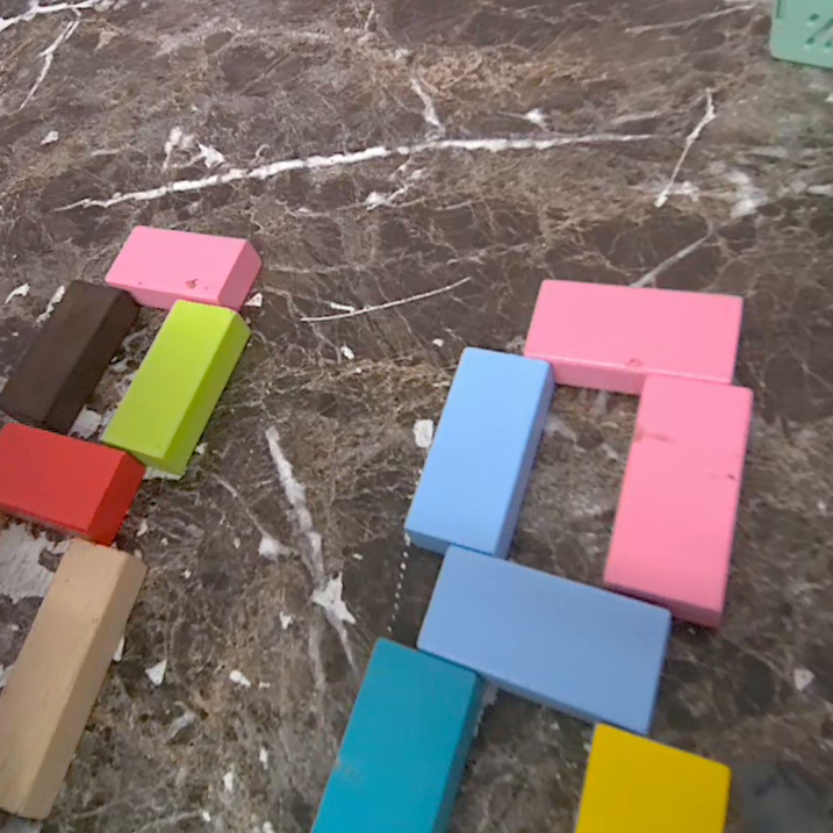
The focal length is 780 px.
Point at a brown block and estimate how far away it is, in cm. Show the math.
Position in the image: (40, 718)
Edges: (15, 661), (96, 694)
Apparent span = √((96 − 15)² + (694 − 661)²) = 87 px
Real span ≈ 2.8 cm
Distance from the camera = focal length × real span ÷ apparent span = 780 × 2.8 ÷ 87 = 25.1 cm
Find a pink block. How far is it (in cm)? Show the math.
Position in the image: (667, 562)
Edges: (661, 604), (695, 381)
Apparent span = √((695 − 661)² + (604 − 381)²) = 226 px
Real span ≈ 6.0 cm
Distance from the camera = focal length × real span ÷ apparent span = 780 × 6.0 ÷ 226 = 20.7 cm
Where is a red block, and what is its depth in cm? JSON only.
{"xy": [56, 481], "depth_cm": 28.3}
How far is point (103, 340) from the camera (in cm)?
31.9
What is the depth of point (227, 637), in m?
0.25
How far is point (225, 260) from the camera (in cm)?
31.2
